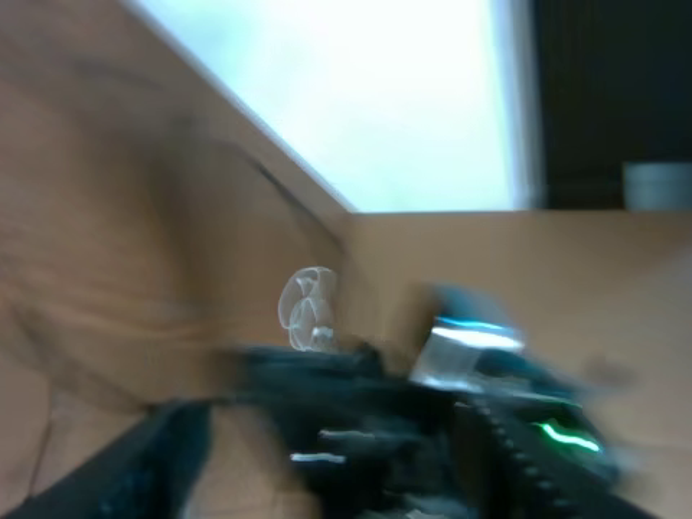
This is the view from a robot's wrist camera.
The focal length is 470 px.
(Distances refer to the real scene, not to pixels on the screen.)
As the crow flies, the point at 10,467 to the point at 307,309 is 55.4 centimetres.
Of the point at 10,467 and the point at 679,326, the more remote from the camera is the point at 679,326.
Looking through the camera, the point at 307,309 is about 89.2 centimetres away.
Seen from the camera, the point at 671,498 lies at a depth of 75.6 centimetres.
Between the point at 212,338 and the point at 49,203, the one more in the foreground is the point at 49,203.
